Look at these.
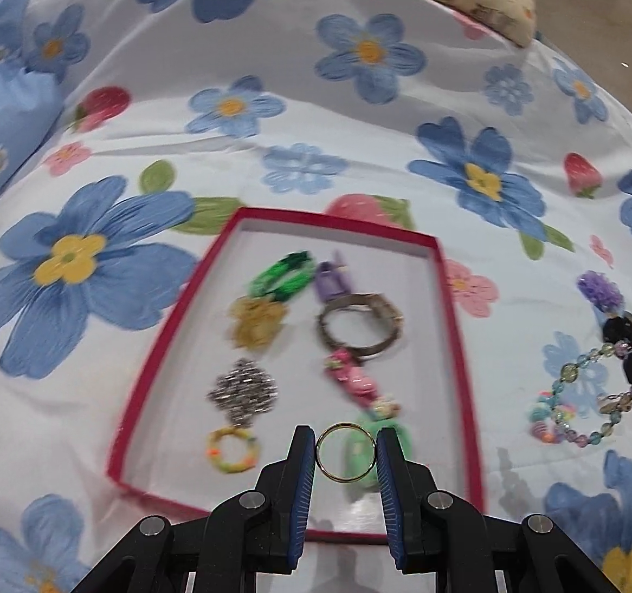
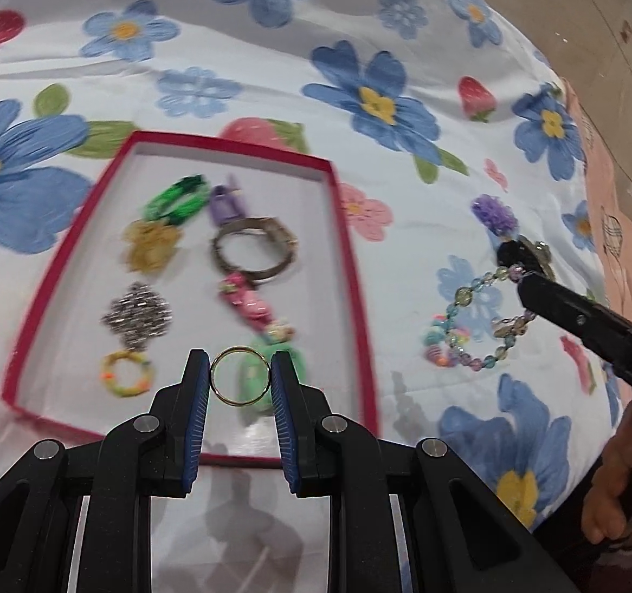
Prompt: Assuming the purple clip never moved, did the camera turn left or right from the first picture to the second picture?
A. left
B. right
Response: B

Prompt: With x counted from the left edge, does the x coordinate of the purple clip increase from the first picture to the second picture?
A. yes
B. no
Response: B

